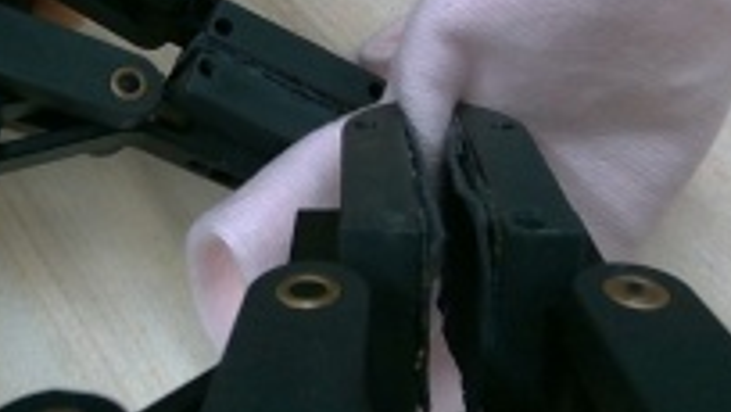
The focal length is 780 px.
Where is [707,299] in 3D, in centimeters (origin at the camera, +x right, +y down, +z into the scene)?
(5.8, 1.5, 13.4)

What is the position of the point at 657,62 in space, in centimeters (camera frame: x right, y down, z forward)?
(3.3, -1.6, 8.8)

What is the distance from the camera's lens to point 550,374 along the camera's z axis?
73mm

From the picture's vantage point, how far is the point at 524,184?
7.6 centimetres

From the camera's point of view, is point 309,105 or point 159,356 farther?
point 159,356

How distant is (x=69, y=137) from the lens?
108 millimetres

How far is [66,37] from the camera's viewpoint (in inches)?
4.07

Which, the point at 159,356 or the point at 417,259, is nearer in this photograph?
the point at 417,259

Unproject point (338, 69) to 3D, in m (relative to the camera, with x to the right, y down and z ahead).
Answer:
(-0.004, -0.020, 0.115)

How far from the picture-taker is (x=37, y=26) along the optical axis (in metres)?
0.102

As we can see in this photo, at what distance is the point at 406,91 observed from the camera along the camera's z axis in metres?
0.094

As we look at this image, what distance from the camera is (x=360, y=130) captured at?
0.091m

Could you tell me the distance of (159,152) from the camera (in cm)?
11.9

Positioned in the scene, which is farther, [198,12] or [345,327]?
[198,12]

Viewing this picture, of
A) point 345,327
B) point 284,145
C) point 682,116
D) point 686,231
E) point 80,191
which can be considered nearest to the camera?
point 345,327

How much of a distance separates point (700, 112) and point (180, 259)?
0.098 metres

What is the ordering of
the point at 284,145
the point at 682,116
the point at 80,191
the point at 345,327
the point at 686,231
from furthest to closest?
the point at 80,191 → the point at 686,231 → the point at 284,145 → the point at 682,116 → the point at 345,327

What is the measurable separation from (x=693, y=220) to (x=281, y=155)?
76 mm

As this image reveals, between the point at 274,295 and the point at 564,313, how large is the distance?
25 mm

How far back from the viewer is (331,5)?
0.538ft

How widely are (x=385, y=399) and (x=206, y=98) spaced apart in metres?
0.055

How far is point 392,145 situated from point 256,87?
0.117 feet
